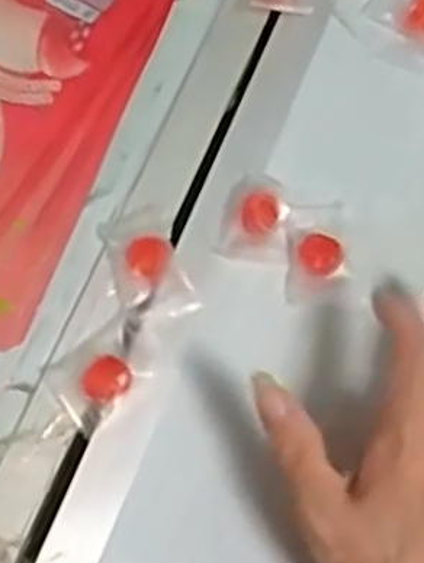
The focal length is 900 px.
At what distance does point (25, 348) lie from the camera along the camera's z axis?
413 mm

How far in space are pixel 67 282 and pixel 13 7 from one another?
14.1 cm

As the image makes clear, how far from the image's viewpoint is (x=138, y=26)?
17.98 inches

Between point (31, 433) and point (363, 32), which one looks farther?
point (363, 32)

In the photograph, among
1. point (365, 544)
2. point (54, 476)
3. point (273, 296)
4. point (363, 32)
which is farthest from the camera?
point (363, 32)

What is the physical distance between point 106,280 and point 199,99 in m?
0.110

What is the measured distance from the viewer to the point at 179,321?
423 millimetres

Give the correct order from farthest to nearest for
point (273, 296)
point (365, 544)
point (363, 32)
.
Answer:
1. point (363, 32)
2. point (273, 296)
3. point (365, 544)

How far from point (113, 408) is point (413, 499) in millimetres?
134

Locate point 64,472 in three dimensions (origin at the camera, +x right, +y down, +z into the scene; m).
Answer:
(-0.066, 0.086, 0.397)

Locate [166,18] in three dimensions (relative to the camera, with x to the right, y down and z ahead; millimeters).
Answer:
(-24, -137, 473)

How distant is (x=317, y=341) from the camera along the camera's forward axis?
16.96 inches

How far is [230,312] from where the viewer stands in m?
0.429

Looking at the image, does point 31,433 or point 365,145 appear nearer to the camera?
point 31,433

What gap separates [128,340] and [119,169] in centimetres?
8.9

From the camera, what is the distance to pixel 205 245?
435 mm

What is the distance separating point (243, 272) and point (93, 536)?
14.1 centimetres

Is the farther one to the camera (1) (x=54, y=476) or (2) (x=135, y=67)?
(2) (x=135, y=67)

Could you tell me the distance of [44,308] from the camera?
42.0 centimetres

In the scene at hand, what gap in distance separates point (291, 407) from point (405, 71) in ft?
0.703

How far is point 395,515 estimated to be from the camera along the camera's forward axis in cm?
34.8

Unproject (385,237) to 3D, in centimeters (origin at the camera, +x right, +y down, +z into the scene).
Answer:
(8.5, -2.2, 45.6)

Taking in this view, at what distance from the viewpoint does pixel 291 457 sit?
35.8cm
